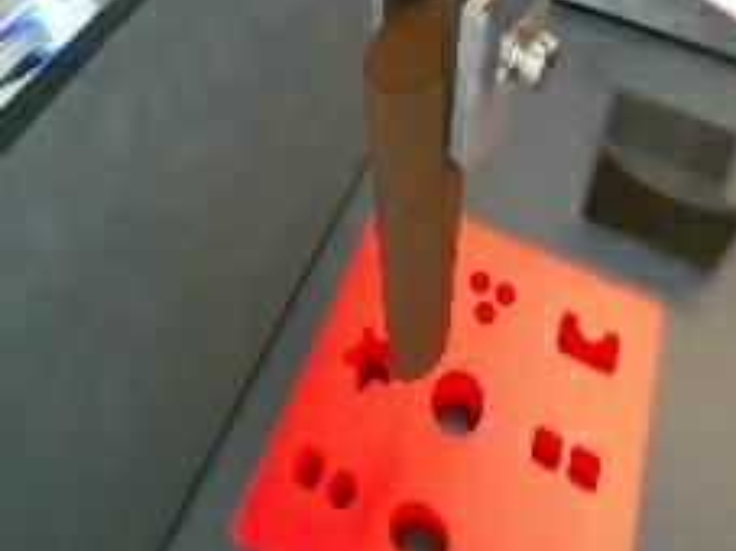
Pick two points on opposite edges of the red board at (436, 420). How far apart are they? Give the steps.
Real span ≈ 23.6 cm
Opposite edges: (294, 401), (644, 448)
Span in the image = sqrt((644 - 294)^2 + (448 - 401)^2) = 353 px
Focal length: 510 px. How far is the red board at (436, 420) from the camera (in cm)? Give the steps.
Distance from the camera = focal length * real span / span in the image = 510 * 23.6 / 353 = 34.1 cm
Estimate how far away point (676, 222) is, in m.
0.428
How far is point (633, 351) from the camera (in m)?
0.361
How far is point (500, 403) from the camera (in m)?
0.348
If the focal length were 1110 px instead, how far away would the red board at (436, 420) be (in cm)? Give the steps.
Distance from the camera = focal length * real span / span in the image = 1110 * 23.6 / 353 = 74.2 cm
